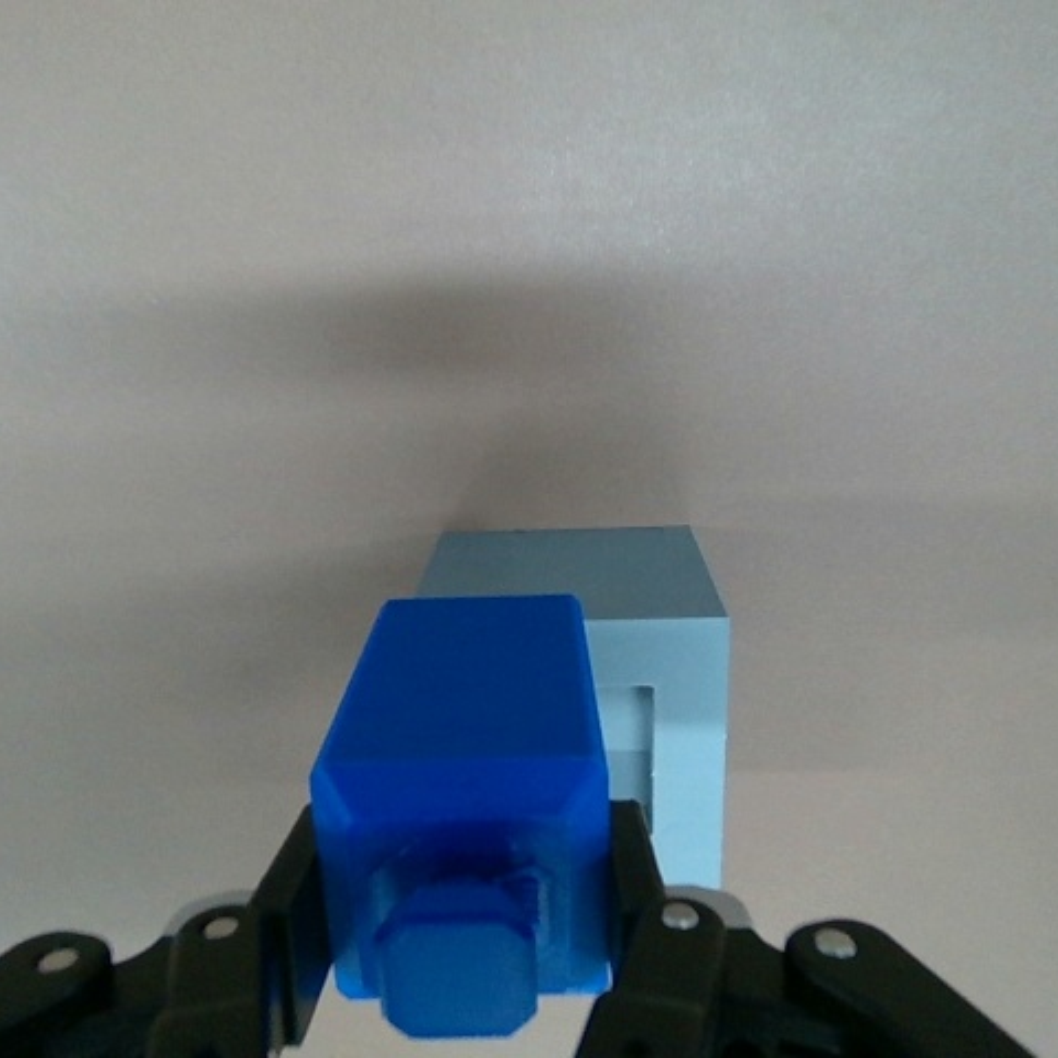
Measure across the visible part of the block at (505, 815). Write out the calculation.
True size ≈ 4.4 cm
Edge pixels: (317, 822), (608, 812)
Apparent size = sqrt((608 - 317)^2 + (822 - 812)^2) = 291 px
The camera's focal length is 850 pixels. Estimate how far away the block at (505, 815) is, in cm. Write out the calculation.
Depth = focal length * true size / apparent size = 850 * 4.4 / 291 = 12.9 cm
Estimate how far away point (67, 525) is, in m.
0.311
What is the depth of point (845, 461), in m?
0.290
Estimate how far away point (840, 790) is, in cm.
33.0
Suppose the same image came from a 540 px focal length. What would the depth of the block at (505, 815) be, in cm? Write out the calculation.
Depth = focal length * true size / apparent size = 540 * 4.4 / 291 = 8.2 cm
